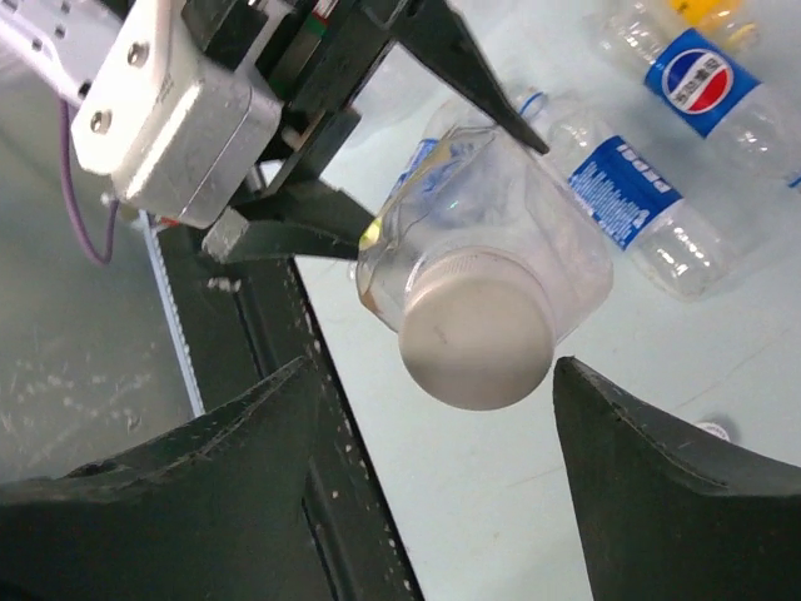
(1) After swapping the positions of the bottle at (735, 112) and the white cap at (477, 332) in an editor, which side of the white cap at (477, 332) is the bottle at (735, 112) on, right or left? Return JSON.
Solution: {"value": "left"}
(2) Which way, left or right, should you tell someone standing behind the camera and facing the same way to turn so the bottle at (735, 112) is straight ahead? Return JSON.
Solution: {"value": "right"}
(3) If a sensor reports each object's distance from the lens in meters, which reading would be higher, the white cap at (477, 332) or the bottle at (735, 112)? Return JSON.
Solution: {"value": "the bottle"}
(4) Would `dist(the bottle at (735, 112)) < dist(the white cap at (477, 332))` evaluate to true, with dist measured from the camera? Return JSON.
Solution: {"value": "no"}
